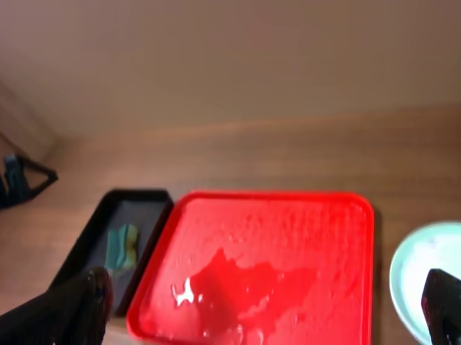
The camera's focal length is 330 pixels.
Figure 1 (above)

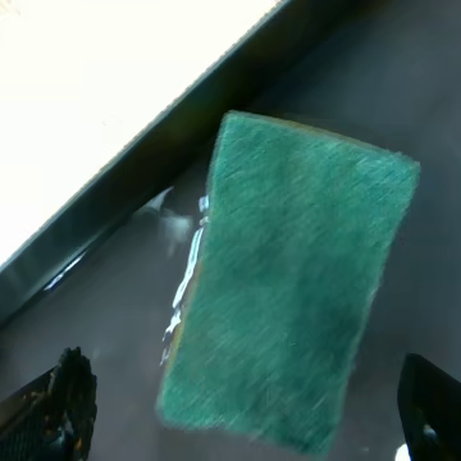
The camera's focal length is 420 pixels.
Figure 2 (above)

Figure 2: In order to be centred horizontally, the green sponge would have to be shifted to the left.
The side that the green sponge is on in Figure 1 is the left.
